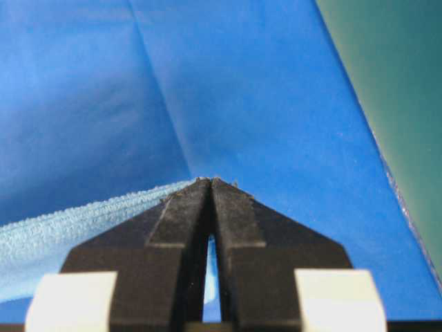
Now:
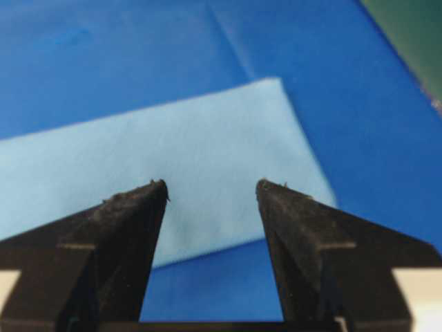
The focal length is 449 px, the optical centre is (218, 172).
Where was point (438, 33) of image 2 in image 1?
[384, 78]
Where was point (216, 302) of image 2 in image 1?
out of view
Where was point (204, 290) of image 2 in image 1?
out of view
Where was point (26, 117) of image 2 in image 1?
out of view
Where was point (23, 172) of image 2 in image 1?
out of view
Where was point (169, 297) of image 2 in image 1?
out of view
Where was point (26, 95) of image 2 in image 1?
out of view
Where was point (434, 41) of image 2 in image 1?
[379, 91]
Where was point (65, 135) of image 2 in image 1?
out of view
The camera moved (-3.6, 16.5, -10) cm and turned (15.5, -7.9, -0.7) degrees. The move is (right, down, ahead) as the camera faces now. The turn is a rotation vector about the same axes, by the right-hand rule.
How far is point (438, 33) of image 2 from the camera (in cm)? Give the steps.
Same point in image 1: (384, 78)
Lens distortion: small
Without the rotation = (384, 78) rotated by (-15.5, 7.9, 0.7) degrees = (455, 202)
Parallax in y = 202 - 33 = 169 px
Pixels from centre = 202 - 172 = 30 px
Depth = (focal length × move down - pixels from centre × move ahead) / parallax = (449 × 16.5 - 30 × (-10)) / 169 = (7408.5 - (-300)) / 169 = 7708.5 / 169 = 45.6 cm
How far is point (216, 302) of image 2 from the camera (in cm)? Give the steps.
Same point in image 1: out of view, so can't triangulate
Estimated depth ≈ 32.5 cm
